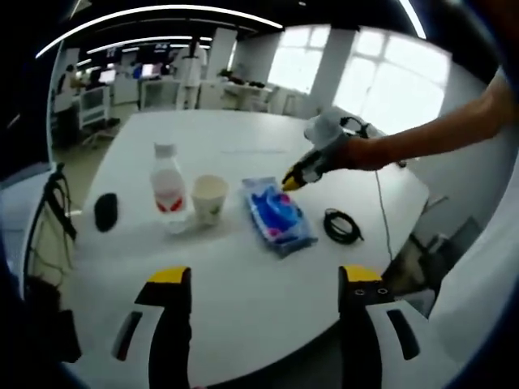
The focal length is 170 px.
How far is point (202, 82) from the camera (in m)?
2.490
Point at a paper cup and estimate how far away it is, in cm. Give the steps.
Location: (209, 190)
Endpoints: (201, 222), (214, 175)
Span in pixels = √((214 − 201)² + (222 − 175)²) = 49 px
Real span ≈ 9.5 cm
Distance = focal length × real span / span in pixels = 170 × 9.5 / 49 = 33.0 cm
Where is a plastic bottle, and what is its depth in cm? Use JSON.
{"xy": [168, 185], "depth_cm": 22.1}
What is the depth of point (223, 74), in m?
3.013
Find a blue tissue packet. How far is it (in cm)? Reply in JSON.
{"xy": [281, 224], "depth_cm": 34.4}
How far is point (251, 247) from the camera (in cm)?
31.8
